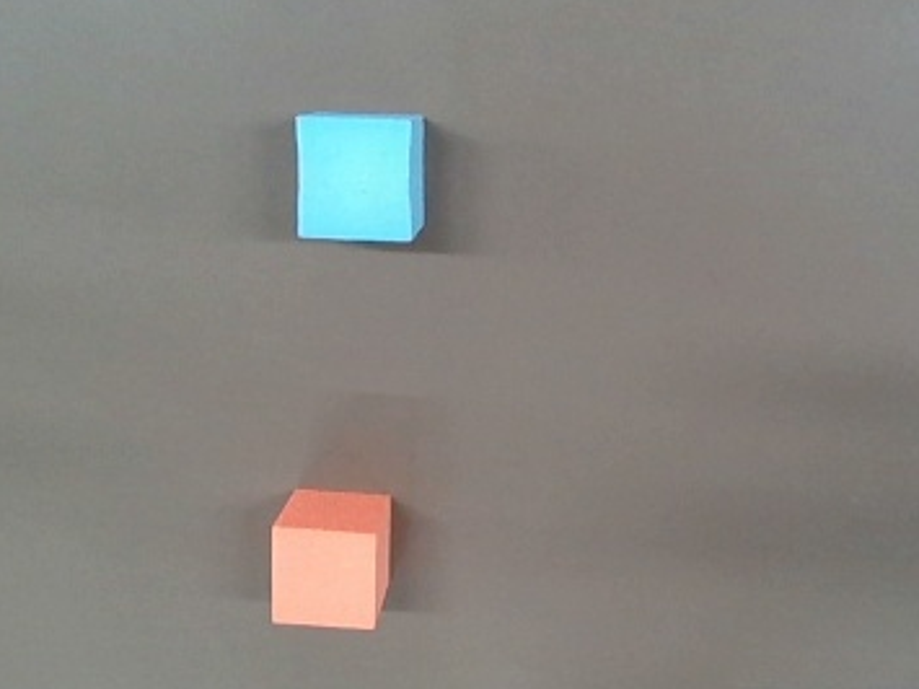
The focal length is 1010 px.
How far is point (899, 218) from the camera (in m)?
0.587
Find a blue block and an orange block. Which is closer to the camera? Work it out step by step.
Blue block: at (358, 161), depth ≈ 50.9 cm
Orange block: at (330, 537), depth ≈ 57.2 cm
Compare the depths: 50.9 < 57.2
Closer to the camera: blue block
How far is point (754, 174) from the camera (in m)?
0.577
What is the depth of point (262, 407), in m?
0.611
